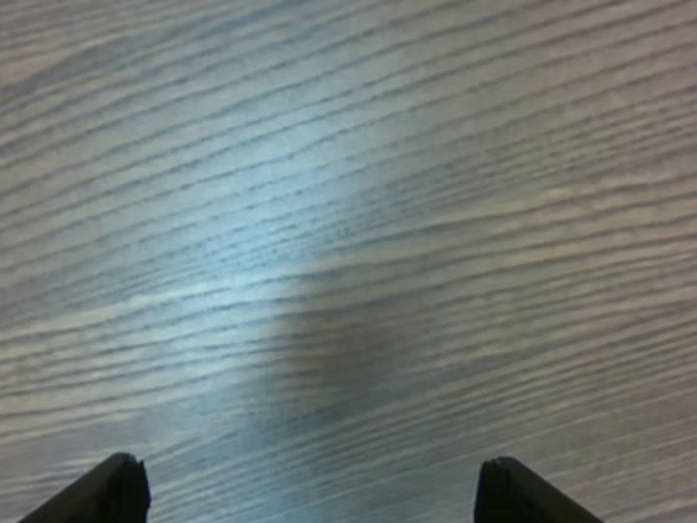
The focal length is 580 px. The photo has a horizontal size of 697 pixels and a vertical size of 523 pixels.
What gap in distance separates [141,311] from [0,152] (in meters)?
0.100

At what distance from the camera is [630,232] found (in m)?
0.289

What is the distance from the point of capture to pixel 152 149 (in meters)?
0.269

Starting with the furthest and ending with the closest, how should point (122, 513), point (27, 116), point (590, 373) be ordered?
1. point (590, 373)
2. point (27, 116)
3. point (122, 513)

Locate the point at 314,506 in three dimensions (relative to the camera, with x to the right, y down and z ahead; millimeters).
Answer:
(-17, 118, 276)

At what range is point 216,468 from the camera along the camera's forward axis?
0.271m

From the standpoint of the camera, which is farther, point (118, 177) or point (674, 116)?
point (674, 116)

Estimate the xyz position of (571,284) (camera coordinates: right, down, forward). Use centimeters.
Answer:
(10.7, 1.1, 28.6)

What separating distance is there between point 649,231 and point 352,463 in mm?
183

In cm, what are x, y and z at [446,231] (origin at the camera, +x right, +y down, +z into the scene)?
(4.6, -1.4, 28.1)

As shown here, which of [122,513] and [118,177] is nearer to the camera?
[122,513]

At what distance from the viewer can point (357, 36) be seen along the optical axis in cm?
27.7

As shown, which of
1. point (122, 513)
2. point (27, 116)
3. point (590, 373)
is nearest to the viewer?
point (122, 513)

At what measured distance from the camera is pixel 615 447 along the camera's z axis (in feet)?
0.945

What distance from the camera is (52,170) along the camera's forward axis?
265 mm

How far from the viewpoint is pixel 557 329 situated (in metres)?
0.286

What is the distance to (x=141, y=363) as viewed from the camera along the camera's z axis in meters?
0.268

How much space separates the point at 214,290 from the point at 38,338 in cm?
8.7

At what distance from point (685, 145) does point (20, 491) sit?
0.362 metres

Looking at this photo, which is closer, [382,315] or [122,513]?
[122,513]

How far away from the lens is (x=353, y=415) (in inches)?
10.91

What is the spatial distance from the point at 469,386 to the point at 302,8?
0.197m

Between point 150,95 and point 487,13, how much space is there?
6.49 inches
